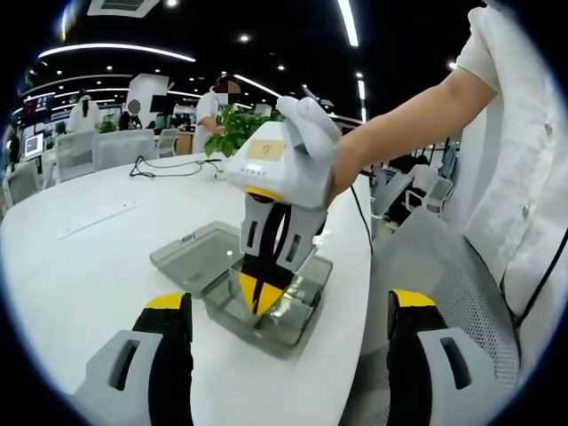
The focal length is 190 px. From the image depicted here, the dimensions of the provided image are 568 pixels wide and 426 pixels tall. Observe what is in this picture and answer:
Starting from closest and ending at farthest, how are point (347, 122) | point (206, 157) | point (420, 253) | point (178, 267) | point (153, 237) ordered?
point (178, 267)
point (420, 253)
point (153, 237)
point (206, 157)
point (347, 122)

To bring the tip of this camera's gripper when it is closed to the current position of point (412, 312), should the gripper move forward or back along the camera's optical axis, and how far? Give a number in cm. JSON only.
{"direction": "back", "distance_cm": 4.6}

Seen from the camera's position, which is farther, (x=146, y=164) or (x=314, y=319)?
(x=146, y=164)

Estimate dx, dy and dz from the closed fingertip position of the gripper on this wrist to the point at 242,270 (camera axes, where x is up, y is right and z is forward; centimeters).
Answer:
(-0.1, -5.0, 6.5)

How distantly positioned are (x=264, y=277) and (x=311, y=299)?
11.8 centimetres

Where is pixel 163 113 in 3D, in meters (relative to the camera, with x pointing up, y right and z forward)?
(1.944, -2.448, 2.702)

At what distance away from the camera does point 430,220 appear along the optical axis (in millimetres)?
276

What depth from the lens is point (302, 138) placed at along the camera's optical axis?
0.108 meters

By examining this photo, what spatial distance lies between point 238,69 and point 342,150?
533.7cm

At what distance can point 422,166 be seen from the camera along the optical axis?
6.706ft

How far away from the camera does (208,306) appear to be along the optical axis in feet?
0.599

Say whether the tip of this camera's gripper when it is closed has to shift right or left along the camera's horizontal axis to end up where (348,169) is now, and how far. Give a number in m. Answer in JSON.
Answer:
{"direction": "right", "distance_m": 0.056}

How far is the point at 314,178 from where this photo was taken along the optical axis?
0.124 meters

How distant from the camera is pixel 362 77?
3.356m

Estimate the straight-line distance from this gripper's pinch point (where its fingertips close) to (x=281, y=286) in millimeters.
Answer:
52

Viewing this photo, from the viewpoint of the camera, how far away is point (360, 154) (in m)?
0.180

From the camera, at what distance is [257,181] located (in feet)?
0.375

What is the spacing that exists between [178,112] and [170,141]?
2445mm

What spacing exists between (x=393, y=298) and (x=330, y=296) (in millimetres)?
197

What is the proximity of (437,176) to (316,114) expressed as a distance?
8.228ft

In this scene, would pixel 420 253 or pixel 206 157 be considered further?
pixel 206 157

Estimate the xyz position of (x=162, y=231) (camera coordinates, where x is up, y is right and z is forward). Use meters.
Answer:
(-0.040, -0.259, 0.323)

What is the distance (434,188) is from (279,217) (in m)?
2.427

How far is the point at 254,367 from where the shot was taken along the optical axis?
5.65 inches

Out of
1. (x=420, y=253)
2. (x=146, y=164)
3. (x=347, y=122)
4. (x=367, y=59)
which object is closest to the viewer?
(x=420, y=253)

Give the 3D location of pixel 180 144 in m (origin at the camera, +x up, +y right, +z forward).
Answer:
(1.577, -2.504, 3.641)

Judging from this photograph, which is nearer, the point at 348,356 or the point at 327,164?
the point at 327,164
